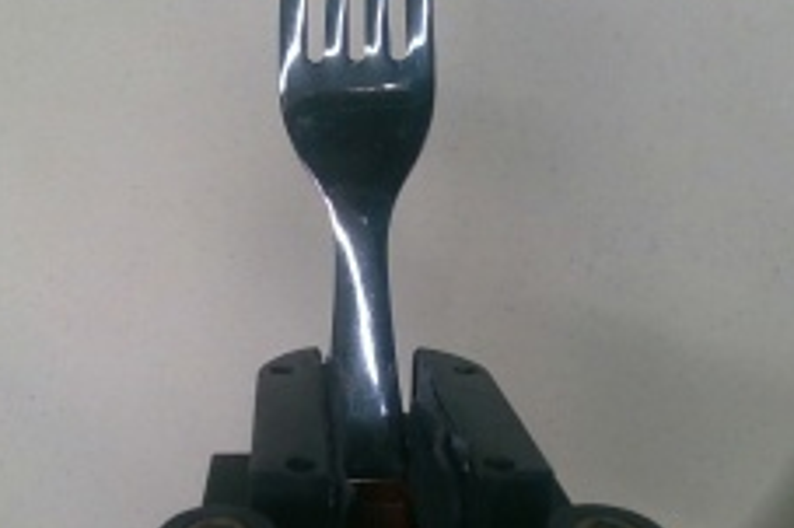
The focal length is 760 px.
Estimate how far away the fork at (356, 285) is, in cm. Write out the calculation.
Actual size: about 5.2 cm
Edge pixels: (356, 57), (356, 477)
Size in the image = 477 - 57 = 420 px
Distance from the camera = focal length * actual size / size in the image = 760 * 5.2 / 420 = 9.4 cm
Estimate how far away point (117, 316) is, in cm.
18.3
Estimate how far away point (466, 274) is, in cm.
15.8
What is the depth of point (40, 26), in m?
0.190
